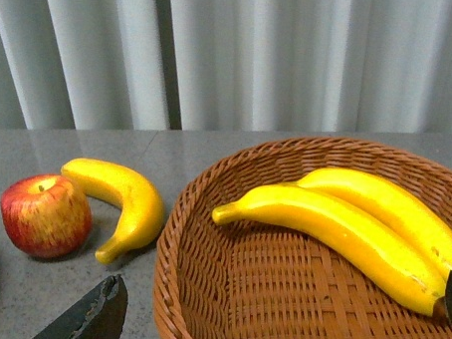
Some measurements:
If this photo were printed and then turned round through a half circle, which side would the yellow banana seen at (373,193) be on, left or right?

Left

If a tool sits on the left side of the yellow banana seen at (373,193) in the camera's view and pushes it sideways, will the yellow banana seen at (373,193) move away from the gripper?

Yes

